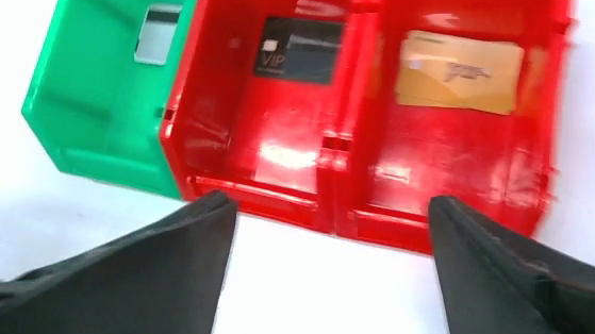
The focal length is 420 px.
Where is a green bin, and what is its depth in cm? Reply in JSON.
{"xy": [108, 64], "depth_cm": 36.1}
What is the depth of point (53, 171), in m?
0.396
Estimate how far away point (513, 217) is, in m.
0.266
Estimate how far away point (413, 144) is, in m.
0.320
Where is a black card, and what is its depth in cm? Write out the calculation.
Pixel: (299, 48)
Opposite edges: (294, 80), (302, 19)
Apparent size = sqrt((302 - 294)**2 + (80 - 19)**2) = 62 px
Actual size ~ 5.3 cm
Depth = focal length * actual size / apparent size = 420 * 5.3 / 62 = 35.9 cm
